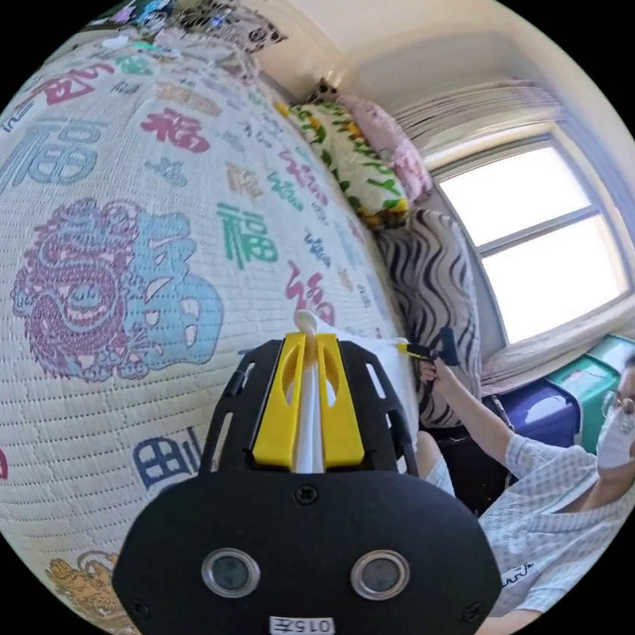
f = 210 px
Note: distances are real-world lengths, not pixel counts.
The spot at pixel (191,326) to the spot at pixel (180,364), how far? 3.2 centimetres
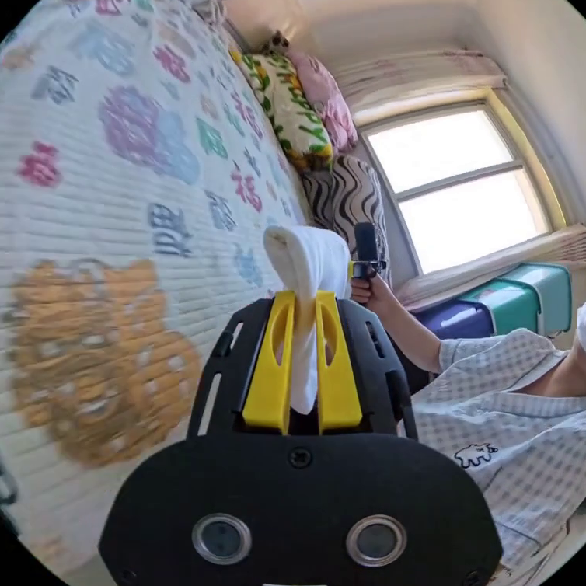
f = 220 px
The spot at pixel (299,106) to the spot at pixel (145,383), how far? 128.1 centimetres
